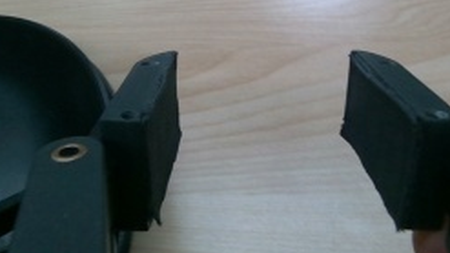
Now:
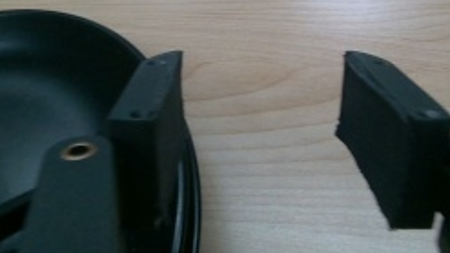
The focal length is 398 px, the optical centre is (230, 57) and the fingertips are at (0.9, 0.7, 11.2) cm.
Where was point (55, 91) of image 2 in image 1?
[1, 91]
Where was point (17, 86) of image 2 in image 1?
out of view
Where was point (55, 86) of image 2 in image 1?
[1, 86]
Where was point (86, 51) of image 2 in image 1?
[27, 51]
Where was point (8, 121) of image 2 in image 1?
out of view
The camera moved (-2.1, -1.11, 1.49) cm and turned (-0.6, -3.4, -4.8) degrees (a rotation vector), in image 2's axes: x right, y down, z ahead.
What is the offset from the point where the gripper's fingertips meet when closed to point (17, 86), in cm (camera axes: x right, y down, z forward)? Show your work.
In image 1: out of view, so can't triangulate
Depth by eye ~ 20.3 cm
Right of the camera = (x - centre x) * depth / focal length = (17 - 230) * 20.3 / 398 = -10.9 cm
Down from the camera = (y - centre y) * depth / focal length = (86 - 57) * 20.3 / 398 = 1.5 cm
Offset = (right, down, depth) - fingertips = (-10.9, 1.5, 20.3) - (0.9, 0.7, 11.2) = (-11.8, 0.8, 9.1) cm
Between the fingers? no
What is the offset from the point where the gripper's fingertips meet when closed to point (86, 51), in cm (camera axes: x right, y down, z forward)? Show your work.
In image 1: (27, 51)
Lens distortion: small
With the camera's turn undone = (27, 51) rotated by (0.6, 3.4, 4.8) degrees = (57, 32)
Shift in x = 57 - 86 = -29 px
Pixels from centre = 57 - 230 = -173 px
Depth = (focal length * move right - pixels from centre * move ahead) / shift = (398 * (-2.1) - (-173) * 1.49) / (-29) = (-835.8 - (-257.77)) / (-29) = -578.03 / (-29) = 19.9 cm
Right of the camera = (x - centre x) * depth / focal length = (86 - 230) * 19.9 / 398 = -7.2 cm
Down from the camera = (y - centre y) * depth / focal length = (51 - 57) * 19.9 / 398 = -0.3 cm
Offset = (right, down, depth) - fingertips = (-7.2, -0.3, 19.9) - (0.9, 0.7, 11.2) = (-8.1, -1.0, 8.7) cm
Between the fingers? no
